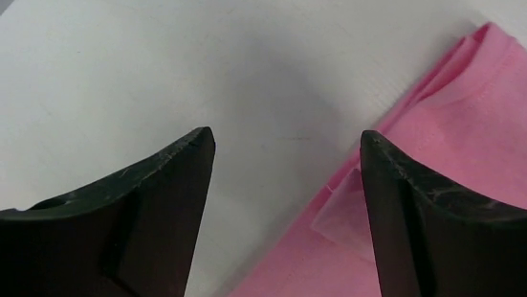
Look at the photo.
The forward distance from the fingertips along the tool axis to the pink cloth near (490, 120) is 2cm.
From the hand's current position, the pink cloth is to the right.
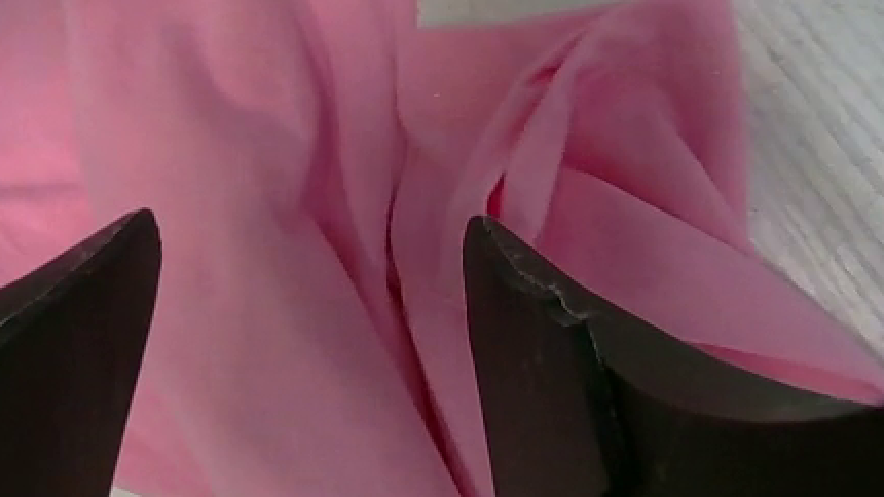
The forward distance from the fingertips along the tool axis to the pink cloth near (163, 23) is 8cm.
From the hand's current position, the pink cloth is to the left.
